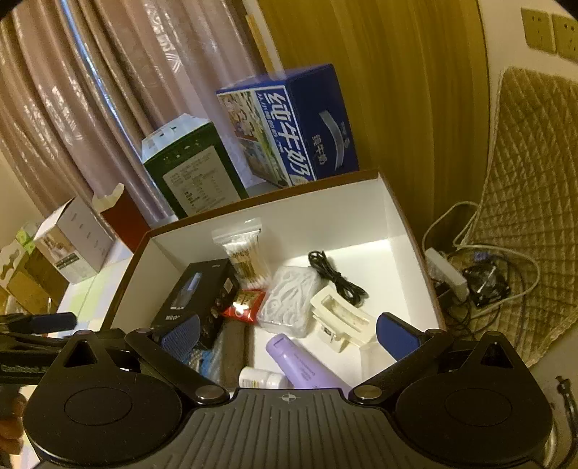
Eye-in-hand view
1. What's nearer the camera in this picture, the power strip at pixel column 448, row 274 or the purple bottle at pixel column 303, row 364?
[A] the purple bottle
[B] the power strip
A
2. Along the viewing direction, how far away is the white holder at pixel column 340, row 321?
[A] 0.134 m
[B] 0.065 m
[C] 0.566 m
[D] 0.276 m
D
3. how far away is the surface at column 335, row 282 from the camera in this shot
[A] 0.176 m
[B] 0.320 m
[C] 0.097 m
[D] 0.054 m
B
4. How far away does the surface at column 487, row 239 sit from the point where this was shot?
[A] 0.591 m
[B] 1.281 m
A
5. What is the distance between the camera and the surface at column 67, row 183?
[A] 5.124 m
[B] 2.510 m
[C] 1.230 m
C
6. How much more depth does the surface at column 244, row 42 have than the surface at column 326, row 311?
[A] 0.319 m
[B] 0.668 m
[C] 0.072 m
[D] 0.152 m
B
